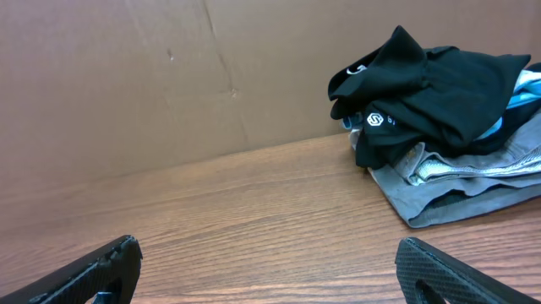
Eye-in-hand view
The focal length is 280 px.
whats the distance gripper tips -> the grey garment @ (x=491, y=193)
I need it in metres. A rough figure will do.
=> Around 0.34 m
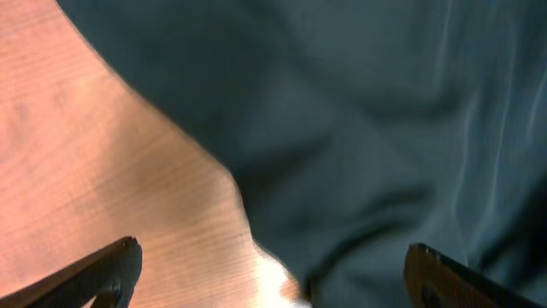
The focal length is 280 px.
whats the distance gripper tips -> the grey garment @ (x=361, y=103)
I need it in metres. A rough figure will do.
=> Around 0.15 m
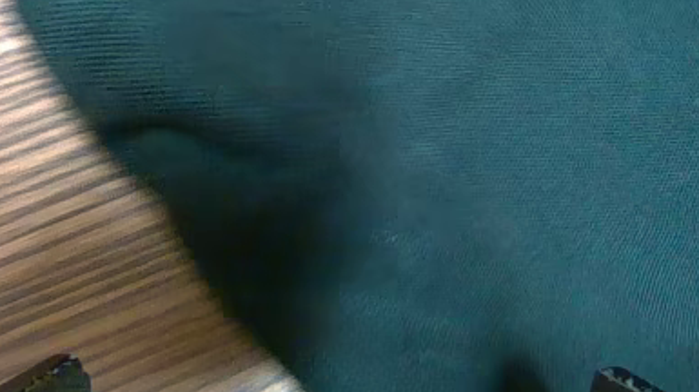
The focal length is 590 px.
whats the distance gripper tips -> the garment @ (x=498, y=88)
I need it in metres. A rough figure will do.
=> Around 0.08 m
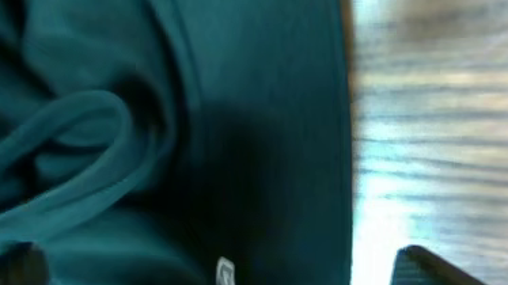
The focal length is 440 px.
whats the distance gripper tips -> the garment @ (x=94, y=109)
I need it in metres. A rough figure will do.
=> Around 0.06 m
